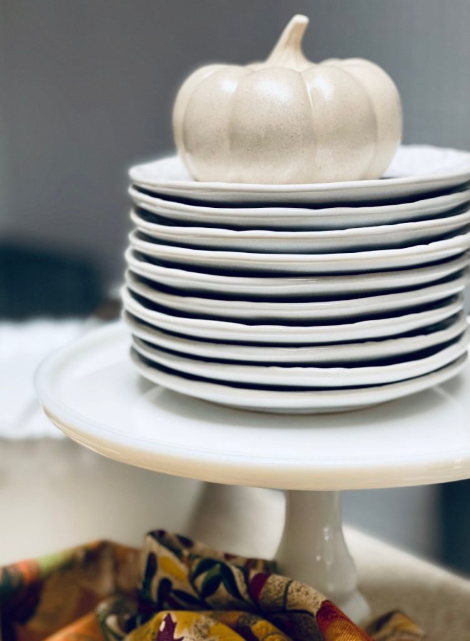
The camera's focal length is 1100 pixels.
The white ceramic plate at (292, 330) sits 602 mm from the camera.
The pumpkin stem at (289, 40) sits 688 mm from the camera.
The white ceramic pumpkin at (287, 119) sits 636 mm from the camera.
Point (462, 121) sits 886 mm from the camera.
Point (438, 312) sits 634 mm from the camera.
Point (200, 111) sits 664 mm from the camera.
